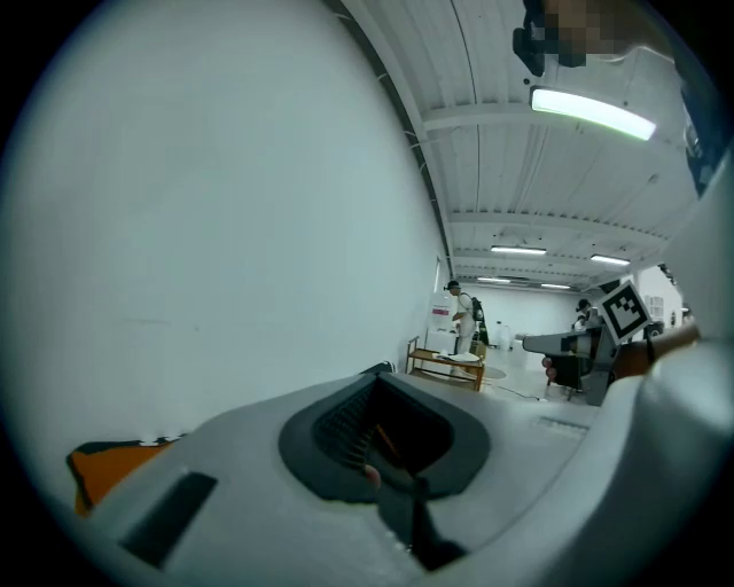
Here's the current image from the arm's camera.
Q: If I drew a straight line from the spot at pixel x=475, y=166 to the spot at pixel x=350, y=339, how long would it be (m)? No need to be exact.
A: 2.3
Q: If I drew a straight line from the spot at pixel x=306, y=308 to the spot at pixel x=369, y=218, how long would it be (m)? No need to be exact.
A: 0.6
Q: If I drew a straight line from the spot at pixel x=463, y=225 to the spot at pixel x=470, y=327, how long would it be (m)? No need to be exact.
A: 1.9
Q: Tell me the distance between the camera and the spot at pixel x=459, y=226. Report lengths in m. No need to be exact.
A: 3.1
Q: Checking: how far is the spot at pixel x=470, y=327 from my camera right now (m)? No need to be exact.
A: 2.5
